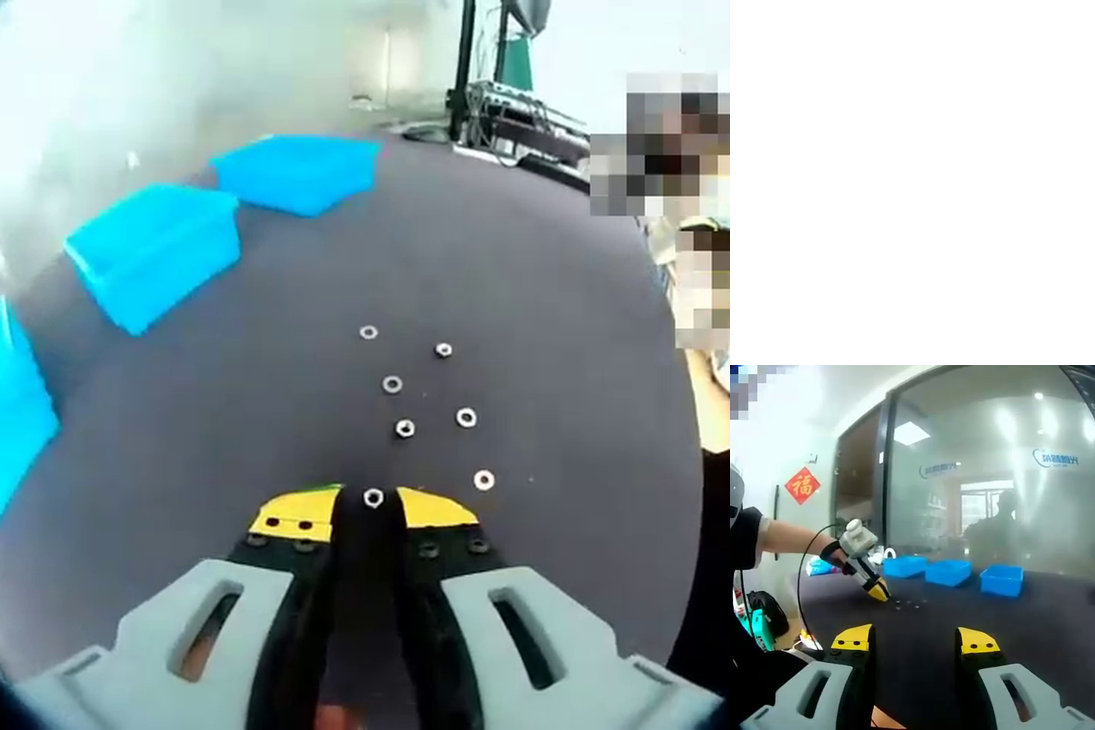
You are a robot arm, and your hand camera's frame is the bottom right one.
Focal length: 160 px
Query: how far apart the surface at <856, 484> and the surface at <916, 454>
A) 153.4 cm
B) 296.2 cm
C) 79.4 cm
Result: C) 79.4 cm
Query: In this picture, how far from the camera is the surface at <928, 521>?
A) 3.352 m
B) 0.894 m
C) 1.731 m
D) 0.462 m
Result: B) 0.894 m
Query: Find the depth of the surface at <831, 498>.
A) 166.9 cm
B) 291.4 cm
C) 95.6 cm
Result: A) 166.9 cm
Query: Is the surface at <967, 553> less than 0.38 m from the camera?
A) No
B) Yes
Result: A) No
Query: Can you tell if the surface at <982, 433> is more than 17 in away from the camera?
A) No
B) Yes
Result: B) Yes
